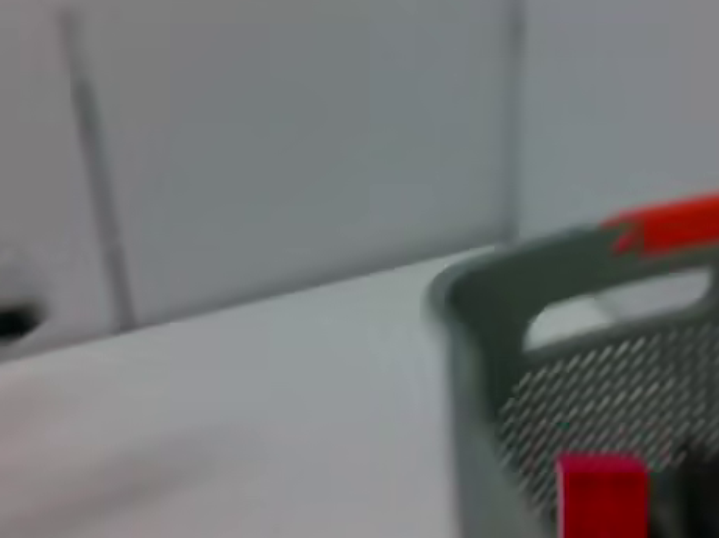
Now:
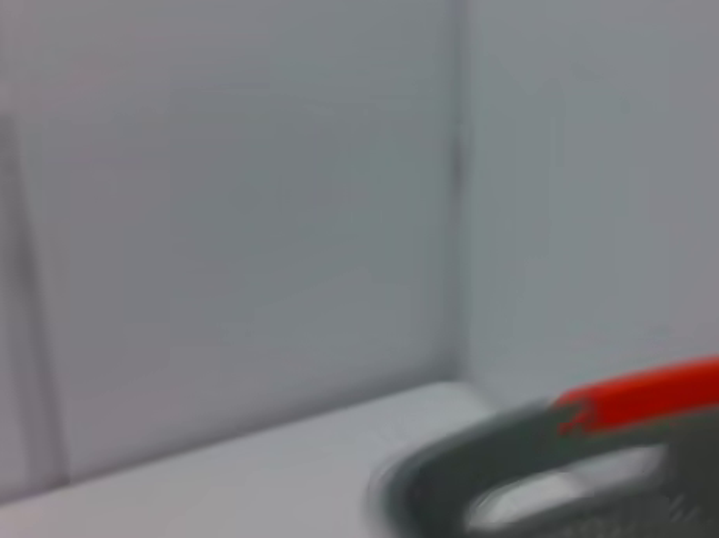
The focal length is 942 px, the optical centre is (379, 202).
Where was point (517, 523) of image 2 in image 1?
[564, 339]
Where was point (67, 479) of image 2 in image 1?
[137, 323]
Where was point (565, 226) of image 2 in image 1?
[621, 76]
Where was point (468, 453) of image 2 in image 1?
[518, 266]
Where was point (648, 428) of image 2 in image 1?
[697, 252]
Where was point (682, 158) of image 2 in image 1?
out of view
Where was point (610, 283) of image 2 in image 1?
[666, 129]
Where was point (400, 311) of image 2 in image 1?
[454, 172]
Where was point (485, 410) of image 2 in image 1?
hidden
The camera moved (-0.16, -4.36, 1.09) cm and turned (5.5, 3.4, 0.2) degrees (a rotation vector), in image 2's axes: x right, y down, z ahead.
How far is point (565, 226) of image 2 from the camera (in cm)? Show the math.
Match in image 1: (621, 76)
Lens distortion: small
Corrected for the turn = (621, 76) rotated by (-5.5, -3.4, -0.2) degrees = (560, 168)
Disparity in y = 168 - 226 = -58 px
Pixels from centre = 168 - 202 = -34 px
Depth = (focal length * move down - pixels from centre * move ahead) / disparity = (942 * (-4.36) - (-34) * 1.09) / (-58) = (-4107.12 - (-37.06)) / (-58) = -4070.06 / (-58) = 70.2 cm
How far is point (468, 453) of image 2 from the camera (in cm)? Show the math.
Match in image 1: (518, 266)
Lens distortion: small
Corrected for the turn = (518, 266) rotated by (-5.5, -3.4, -0.2) degrees = (463, 357)
Disparity in y = 357 - 453 = -96 px
Pixels from centre = 357 - 202 = 155 px
Depth = (focal length * move down - pixels from centre * move ahead) / disparity = (942 * (-4.36) - 155 * 1.09) / (-96) = (-4107.12 - 168.95) / (-96) = -4276.07 / (-96) = 44.5 cm
